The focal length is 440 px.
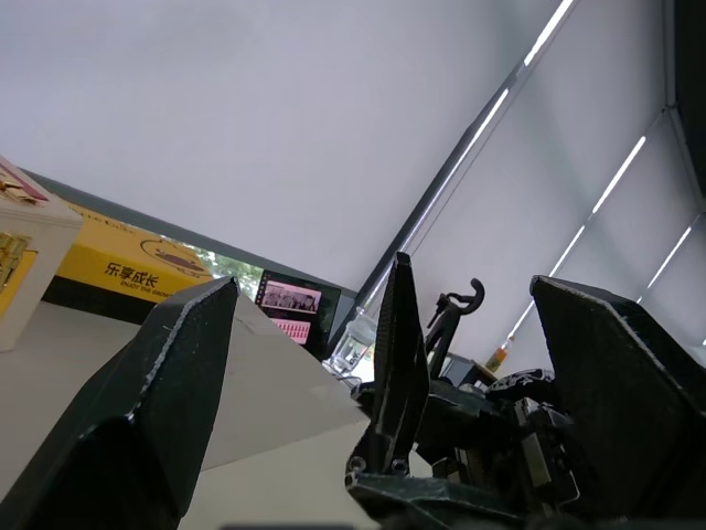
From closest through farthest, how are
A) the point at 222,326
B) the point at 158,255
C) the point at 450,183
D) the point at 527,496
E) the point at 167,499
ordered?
the point at 167,499 < the point at 222,326 < the point at 527,496 < the point at 158,255 < the point at 450,183

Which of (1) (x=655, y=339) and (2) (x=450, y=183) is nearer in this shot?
(1) (x=655, y=339)

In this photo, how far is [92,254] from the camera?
1.425ft

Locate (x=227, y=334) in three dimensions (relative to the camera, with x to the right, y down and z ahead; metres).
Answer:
(-0.027, 0.016, 0.095)

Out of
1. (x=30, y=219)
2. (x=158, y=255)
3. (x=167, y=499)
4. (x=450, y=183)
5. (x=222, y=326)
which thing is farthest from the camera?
(x=450, y=183)

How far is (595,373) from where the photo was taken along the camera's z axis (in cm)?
7.6

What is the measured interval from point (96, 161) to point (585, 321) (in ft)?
2.65

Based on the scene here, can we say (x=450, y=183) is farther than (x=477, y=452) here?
Yes

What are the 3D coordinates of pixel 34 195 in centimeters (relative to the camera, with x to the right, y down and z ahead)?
(-23.7, -4.9, 32.2)

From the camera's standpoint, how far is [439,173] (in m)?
1.48

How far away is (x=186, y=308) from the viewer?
75 mm

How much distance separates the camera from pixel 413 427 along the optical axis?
5.48 inches

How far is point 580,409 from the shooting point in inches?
3.18

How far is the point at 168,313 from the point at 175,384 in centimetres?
1.3

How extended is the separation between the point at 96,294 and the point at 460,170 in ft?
4.19

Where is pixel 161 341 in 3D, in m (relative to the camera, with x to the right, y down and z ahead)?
(-0.029, 0.012, 0.066)

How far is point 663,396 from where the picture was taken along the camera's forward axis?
0.06m

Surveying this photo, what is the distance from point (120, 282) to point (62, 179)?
0.34 m

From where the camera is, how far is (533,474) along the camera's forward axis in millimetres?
158

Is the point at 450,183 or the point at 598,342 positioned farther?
the point at 450,183

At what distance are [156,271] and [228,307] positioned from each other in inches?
17.31

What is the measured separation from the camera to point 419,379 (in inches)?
5.76

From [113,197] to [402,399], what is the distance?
0.78m
